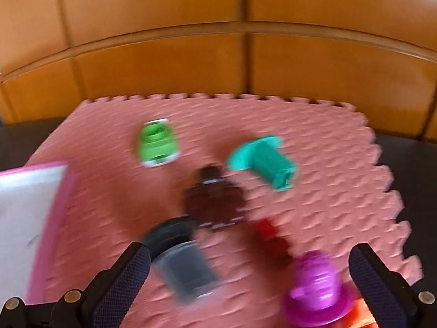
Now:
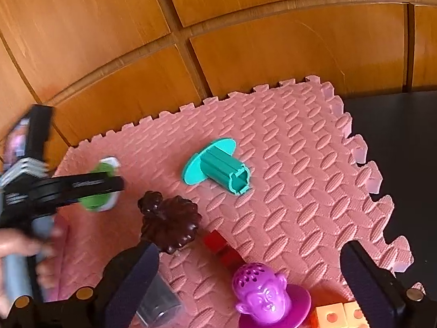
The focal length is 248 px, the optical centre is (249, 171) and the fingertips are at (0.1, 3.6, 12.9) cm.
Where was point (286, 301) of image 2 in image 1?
[338, 291]
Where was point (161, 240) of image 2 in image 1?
[211, 215]
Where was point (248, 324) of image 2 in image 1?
[295, 309]
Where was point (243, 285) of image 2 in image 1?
[308, 270]
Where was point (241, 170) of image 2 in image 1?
[290, 169]
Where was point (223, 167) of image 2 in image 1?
[270, 162]
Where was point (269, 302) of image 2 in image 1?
[327, 288]
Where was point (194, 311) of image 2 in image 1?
[227, 294]
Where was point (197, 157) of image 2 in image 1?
[246, 146]
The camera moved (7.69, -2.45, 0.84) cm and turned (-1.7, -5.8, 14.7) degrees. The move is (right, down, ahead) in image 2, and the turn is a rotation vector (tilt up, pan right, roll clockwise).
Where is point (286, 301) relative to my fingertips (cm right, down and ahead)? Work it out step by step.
Same point in image 1: (338, 291)
Lens distortion: too large to triangulate
Depth ≈ 14.5 cm
Right of the camera ≈ 2.5 cm
Down from the camera ≈ 8.5 cm
From the fingertips = (right, down, depth) - fingertips = (2.5, 8.5, 14.5) - (0.1, 3.6, 12.9) = (2.4, 4.9, 1.6) cm
Would closing now pinch that exact spot? no
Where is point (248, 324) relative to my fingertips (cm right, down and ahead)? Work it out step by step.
Same point in image 1: (295, 309)
Lens distortion: too large to triangulate
Depth ≈ 15.3 cm
Right of the camera ≈ 0.0 cm
Down from the camera ≈ 10.9 cm
From the fingertips = (right, down, depth) - fingertips = (0.0, 10.9, 15.3) - (0.1, 3.6, 12.9) = (-0.1, 7.3, 2.4) cm
Would closing now pinch that exact spot? no
